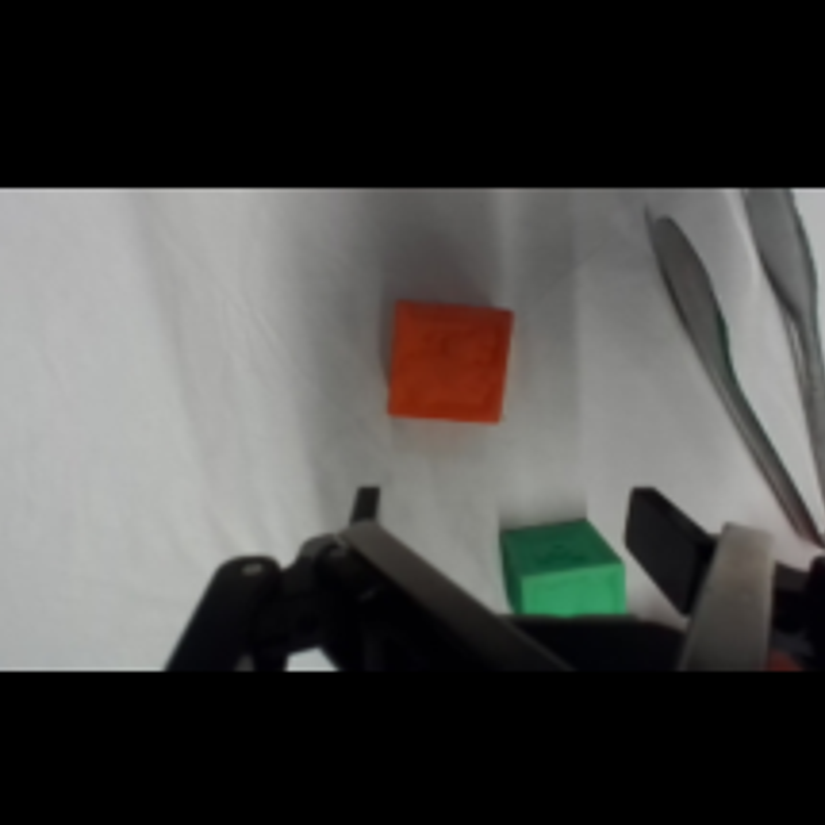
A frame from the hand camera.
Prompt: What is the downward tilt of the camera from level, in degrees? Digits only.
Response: 79

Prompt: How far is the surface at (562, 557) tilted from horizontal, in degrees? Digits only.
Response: 87

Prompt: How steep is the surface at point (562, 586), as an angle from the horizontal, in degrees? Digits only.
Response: 2

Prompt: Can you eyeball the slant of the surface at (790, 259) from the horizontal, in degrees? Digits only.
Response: 2

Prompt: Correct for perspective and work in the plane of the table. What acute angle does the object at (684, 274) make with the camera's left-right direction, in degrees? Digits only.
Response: 59

